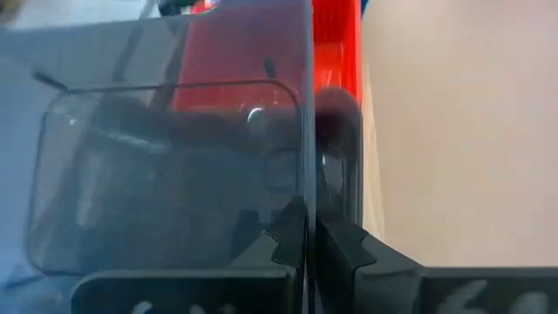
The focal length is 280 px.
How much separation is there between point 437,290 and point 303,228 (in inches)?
1.78

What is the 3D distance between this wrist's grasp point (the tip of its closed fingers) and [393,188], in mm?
263

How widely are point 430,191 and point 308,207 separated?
289 mm

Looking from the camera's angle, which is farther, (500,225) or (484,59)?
(484,59)

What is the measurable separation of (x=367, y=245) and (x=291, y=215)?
0.027 metres

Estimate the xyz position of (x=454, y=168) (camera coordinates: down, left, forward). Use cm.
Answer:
(1.1, -20.7, 33.5)

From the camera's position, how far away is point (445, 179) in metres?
0.332

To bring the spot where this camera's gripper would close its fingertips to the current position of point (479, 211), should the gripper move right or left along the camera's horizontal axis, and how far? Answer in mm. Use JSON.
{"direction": "right", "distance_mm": 210}

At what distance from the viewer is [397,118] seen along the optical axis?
0.376 meters

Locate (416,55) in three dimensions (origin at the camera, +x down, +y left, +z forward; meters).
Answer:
(-0.152, -0.197, 0.409)

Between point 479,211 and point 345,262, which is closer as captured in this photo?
point 345,262

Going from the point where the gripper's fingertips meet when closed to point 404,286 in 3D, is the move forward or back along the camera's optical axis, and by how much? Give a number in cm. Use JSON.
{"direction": "back", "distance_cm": 7.0}

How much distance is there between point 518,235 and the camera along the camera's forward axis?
0.295m

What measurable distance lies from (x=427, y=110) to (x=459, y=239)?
16.6 cm

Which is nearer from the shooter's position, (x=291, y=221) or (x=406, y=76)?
(x=291, y=221)

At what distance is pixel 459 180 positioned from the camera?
0.329 m

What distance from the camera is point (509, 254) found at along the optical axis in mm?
290

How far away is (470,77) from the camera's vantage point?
0.379 meters

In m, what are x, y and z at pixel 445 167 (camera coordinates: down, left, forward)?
(0.009, -0.198, 0.338)

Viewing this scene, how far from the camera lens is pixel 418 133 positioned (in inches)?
14.22

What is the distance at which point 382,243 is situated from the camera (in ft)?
0.225

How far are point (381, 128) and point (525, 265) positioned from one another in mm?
208

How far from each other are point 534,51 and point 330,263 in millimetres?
474

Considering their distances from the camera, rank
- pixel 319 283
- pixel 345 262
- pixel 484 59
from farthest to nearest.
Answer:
pixel 484 59
pixel 319 283
pixel 345 262

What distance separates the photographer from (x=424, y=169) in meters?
0.342

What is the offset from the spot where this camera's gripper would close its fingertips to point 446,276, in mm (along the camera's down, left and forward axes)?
(-5, -10, -75)

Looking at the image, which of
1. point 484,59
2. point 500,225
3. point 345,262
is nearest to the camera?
point 345,262
